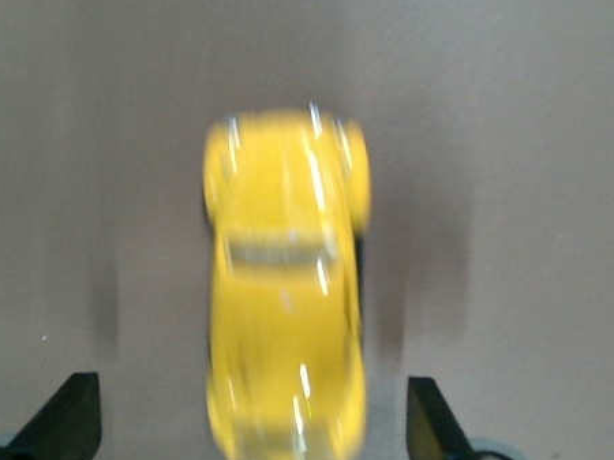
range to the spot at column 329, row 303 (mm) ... 135
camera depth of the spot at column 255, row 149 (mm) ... 139
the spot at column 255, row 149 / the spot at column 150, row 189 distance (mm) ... 47
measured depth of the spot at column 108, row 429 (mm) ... 176
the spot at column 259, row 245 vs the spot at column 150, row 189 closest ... spot at column 259, row 245
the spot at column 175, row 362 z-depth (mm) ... 173
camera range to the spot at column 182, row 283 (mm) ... 170
